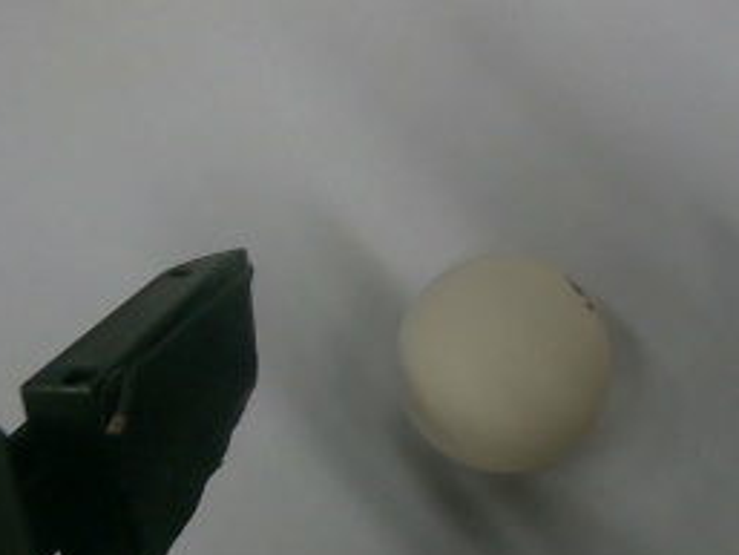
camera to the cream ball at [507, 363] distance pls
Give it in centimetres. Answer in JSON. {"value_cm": 10.4}
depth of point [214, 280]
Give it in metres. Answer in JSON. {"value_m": 0.087}
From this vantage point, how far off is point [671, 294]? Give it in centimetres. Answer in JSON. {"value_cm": 13.5}
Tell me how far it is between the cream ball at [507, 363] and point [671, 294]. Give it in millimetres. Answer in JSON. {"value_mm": 56}
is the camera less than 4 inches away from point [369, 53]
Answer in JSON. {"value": false}
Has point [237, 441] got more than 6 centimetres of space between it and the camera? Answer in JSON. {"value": true}
